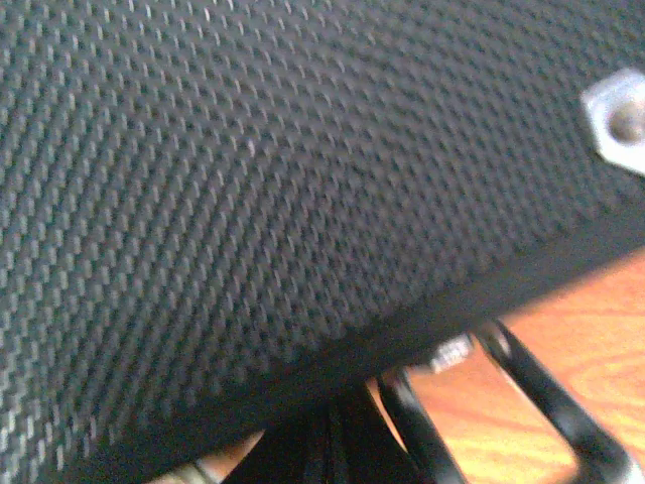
depth from camera for point (249, 462)
Measure in cm. -> 5.7 cm
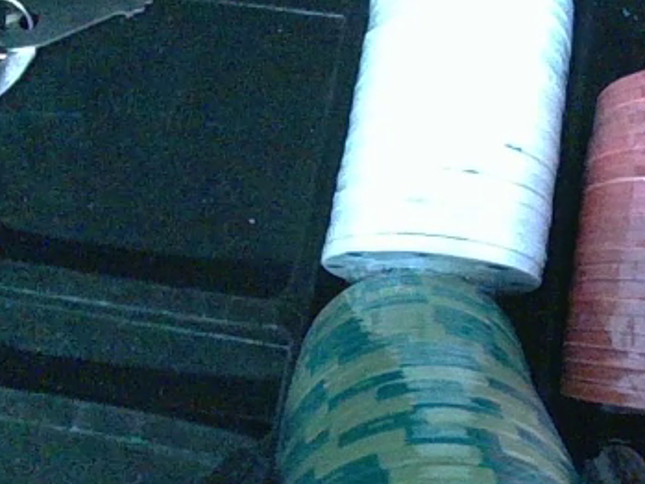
depth from camera for point (355, 359)
Measure in cm. -> 9.8 cm
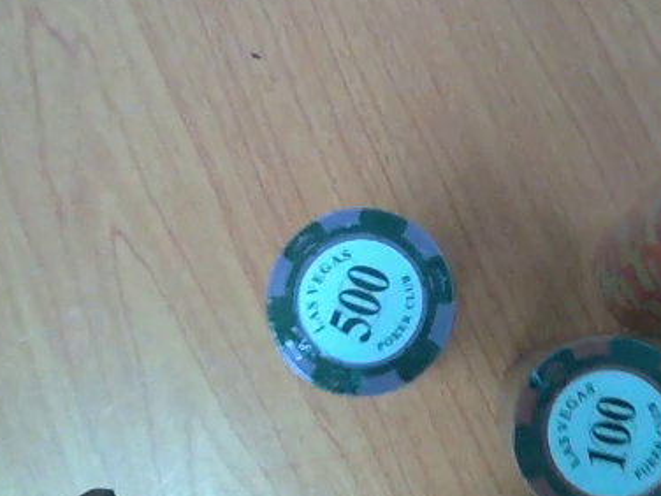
depth from camera for point (614, 25)
Measure in cm. -> 21.8 cm
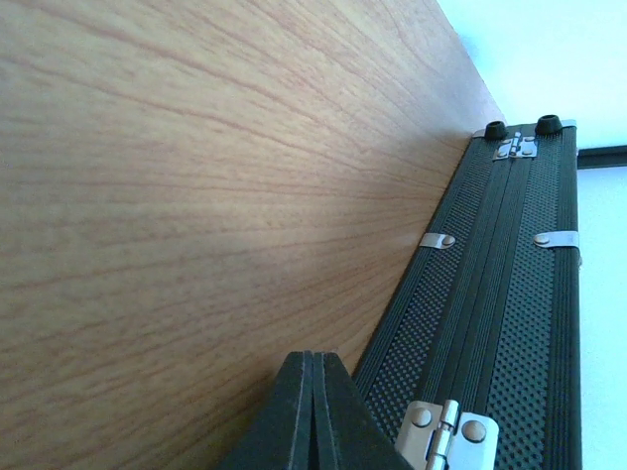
depth from camera for point (271, 211)
Measure in cm. -> 9.7 cm
